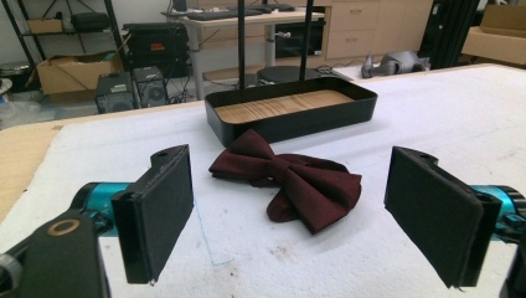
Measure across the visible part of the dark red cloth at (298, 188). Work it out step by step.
Actual size ≈ 11.7 cm
Endpoints: (218, 158), (350, 209)
Size in pixels = √((350 − 218)² + (209 − 158)²) = 142 px
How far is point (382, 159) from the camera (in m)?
0.264
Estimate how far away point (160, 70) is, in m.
2.615
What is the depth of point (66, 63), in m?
2.076
